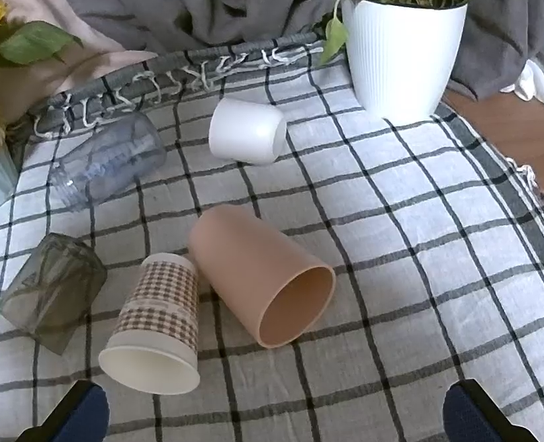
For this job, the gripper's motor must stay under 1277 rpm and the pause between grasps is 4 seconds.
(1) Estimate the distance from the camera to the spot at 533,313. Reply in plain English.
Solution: The spot at 533,313 sits 0.291m from the camera.
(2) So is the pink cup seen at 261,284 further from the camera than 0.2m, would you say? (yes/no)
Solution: Yes
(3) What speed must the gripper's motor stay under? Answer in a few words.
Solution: 1277 rpm
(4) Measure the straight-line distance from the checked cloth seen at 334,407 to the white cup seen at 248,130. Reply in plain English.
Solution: The straight-line distance between the checked cloth seen at 334,407 and the white cup seen at 248,130 is 0.269m.
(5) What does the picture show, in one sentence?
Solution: Several cups of different kinds lie on their sides on a checked cloth, with a potted plant behind them.
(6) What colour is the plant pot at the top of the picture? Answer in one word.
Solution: White
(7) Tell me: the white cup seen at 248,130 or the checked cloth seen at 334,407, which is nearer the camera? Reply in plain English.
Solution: Between the white cup seen at 248,130 and the checked cloth seen at 334,407, the one that comes first in depth is the checked cloth.
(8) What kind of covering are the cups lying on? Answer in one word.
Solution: Cloth
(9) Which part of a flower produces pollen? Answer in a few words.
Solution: The anther
